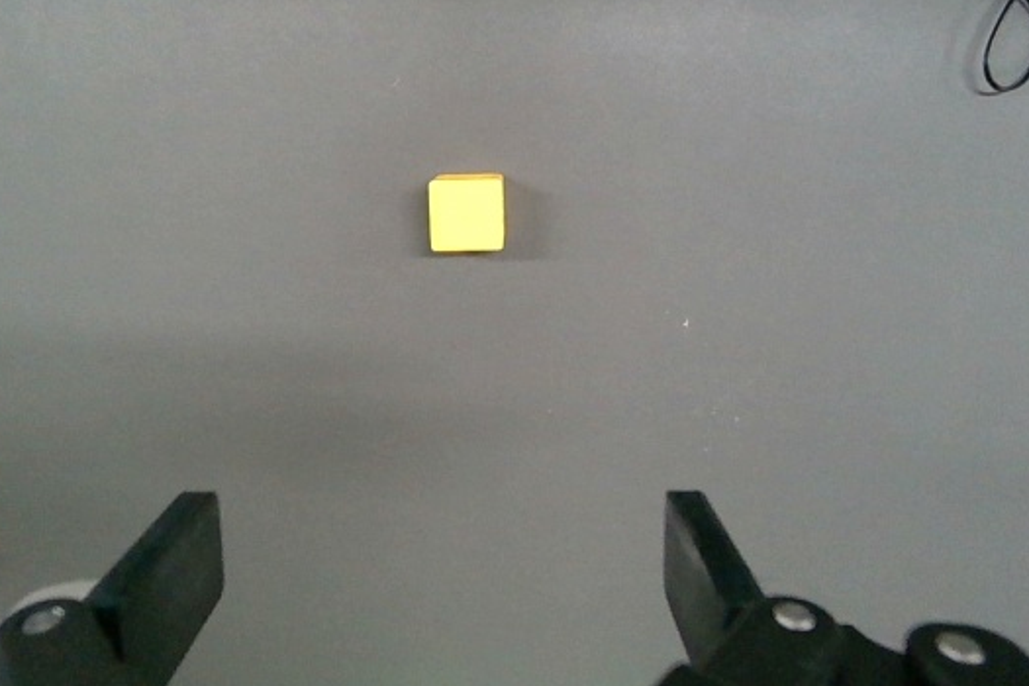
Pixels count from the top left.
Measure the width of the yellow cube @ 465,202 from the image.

52 mm

